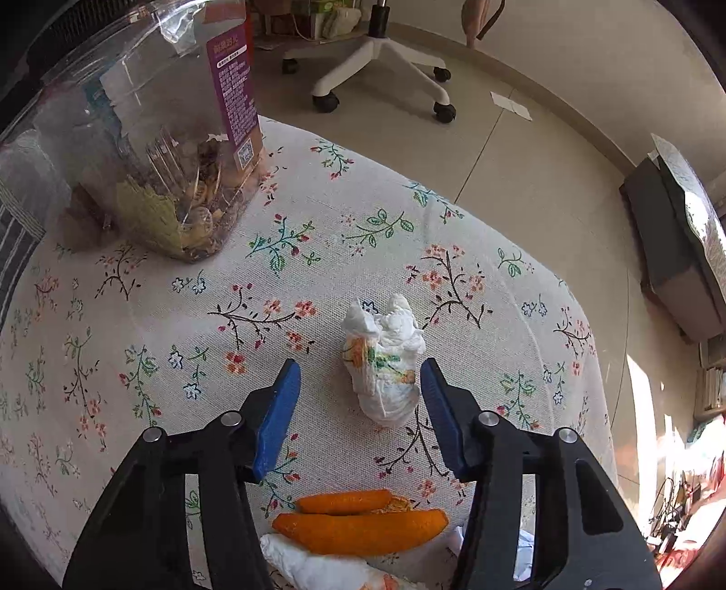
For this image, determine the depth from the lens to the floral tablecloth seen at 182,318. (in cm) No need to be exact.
around 13 centimeters
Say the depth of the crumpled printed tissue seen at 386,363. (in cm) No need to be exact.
around 11 centimeters
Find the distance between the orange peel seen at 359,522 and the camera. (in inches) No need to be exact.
around 4 inches
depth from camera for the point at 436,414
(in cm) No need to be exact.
around 9 centimeters
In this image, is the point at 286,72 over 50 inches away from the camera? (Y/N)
N
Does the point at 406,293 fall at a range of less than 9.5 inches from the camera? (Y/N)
Y
